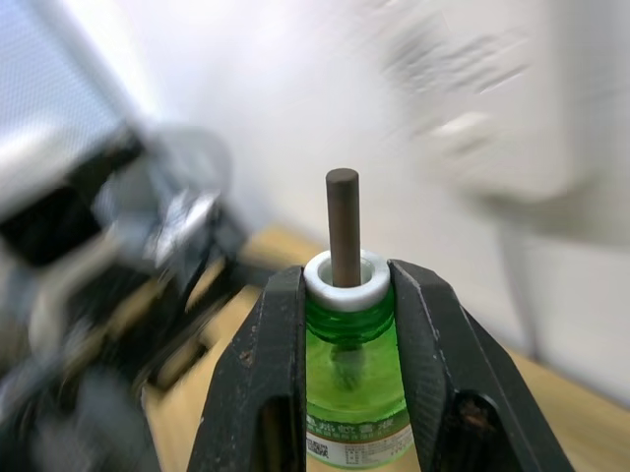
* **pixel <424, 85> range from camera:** 185 mm
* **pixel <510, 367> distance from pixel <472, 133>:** 146 mm
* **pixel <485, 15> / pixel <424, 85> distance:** 47 mm
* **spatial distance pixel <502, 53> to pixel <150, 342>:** 173 mm
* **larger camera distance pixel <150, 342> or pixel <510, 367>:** pixel <150, 342>
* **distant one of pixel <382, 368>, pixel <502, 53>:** pixel <502, 53>
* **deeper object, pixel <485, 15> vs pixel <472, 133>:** pixel <472, 133>
